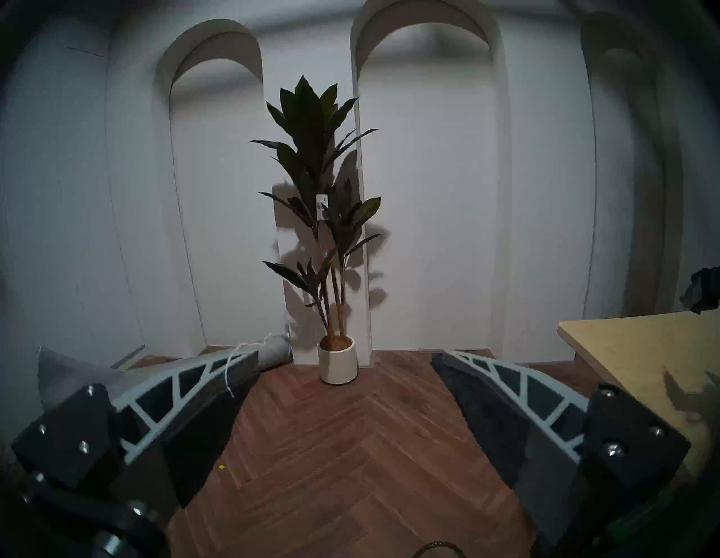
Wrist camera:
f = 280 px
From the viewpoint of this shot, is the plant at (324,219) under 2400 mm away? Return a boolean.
true
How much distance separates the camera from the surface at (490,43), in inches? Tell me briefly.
From the lens, the surface at (490,43) is about 51.1 in away.
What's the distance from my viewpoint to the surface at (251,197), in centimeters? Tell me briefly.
From where the picture was taken, the surface at (251,197) is about 171.1 cm away.
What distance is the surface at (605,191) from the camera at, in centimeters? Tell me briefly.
The z-distance from the camera to the surface at (605,191) is 141.9 cm.
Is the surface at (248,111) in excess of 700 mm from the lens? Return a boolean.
true
